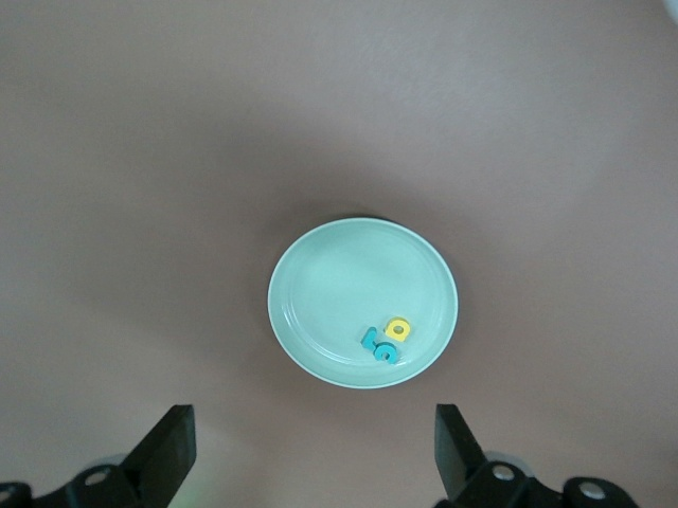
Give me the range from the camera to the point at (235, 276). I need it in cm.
Around 45.3 cm

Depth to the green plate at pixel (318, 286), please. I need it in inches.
Around 17.5 in

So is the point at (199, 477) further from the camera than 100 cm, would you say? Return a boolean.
False

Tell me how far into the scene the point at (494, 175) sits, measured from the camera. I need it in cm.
Around 39.7 cm

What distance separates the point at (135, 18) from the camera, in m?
Around 0.373 m

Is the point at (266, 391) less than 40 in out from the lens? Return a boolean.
True

